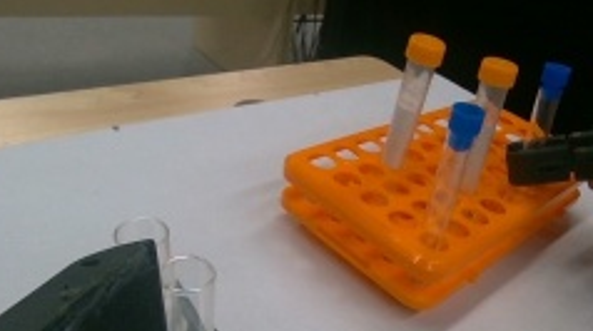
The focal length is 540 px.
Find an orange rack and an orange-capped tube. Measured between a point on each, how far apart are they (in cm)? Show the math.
Orange rack: at (357, 202), depth ≈ 30.8 cm
Orange-capped tube: at (427, 48), depth ≈ 30.1 cm
Gap across the image ≈ 9.4 cm
Depth gap = 30.8 - 30.1 = 0.7 cm
Distance = √(gap across the image² + depth gap²) = √(9.4² + 0.7²) = 9.4 cm
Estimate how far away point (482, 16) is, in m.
1.246
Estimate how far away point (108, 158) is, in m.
0.366
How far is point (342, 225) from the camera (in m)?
0.330
